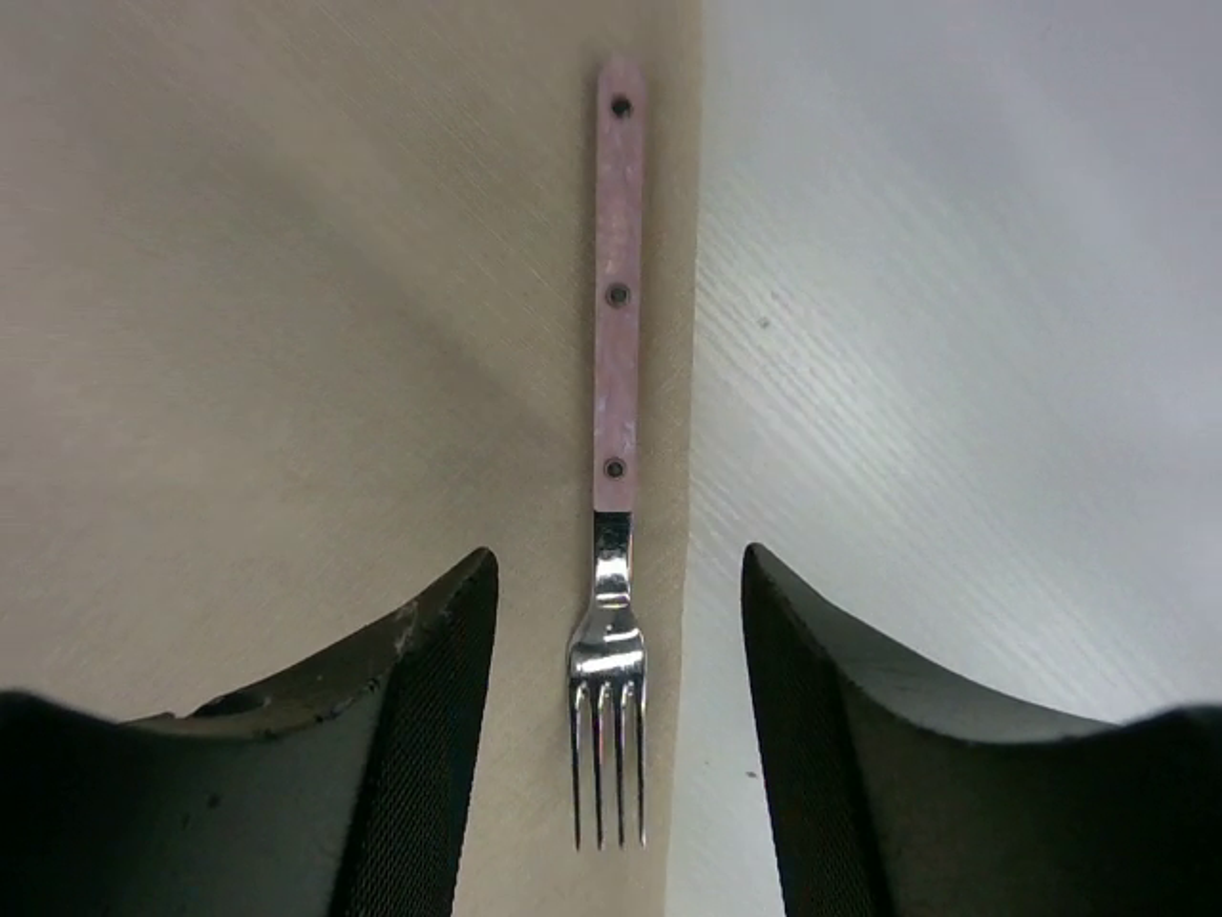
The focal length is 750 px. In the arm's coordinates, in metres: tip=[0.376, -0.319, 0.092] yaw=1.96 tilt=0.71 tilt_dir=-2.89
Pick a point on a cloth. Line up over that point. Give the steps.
Cloth: pixel (298, 272)
Going straight down, the gripper lands at: (590, 489)
Error right in the picture ≈ -0.074 m
Error up in the picture ≈ 0.060 m
Picture right, in the arm's axes = (cos(yaw), sin(yaw)) = (cos(1.96), sin(1.96)) = (-0.379, 0.925)
Picture up, in the arm's axes = (-sin(yaw), cos(yaw)) = (-0.925, -0.379)
Move = error right × picture right + error up × picture up = -0.074 × (-0.379, 0.925) + 0.060 × (-0.925, -0.379) = (-0.027, -0.091) m
Target = tip + move = (0.376, -0.319) + (-0.027, -0.091) = (0.349, -0.410) m
Distance to move = √((-0.027)² + (-0.091)²) = 0.095 m
Lined up before the move (within 0.02 m)? 0.095 ≥ 0.02, so no
